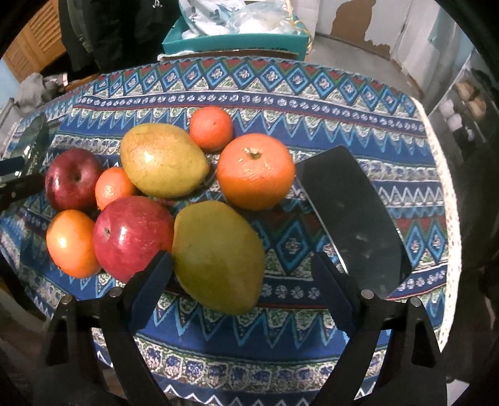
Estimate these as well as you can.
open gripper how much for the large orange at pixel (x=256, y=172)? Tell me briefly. About 6.0 cm, judging by the image.
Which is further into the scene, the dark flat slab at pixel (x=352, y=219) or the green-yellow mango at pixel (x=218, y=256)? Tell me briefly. The more distant is the dark flat slab.
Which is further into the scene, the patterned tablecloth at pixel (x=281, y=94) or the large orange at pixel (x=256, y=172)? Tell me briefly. Probably the patterned tablecloth.
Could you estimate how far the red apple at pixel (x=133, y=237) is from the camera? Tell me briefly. 10.9 cm, roughly.
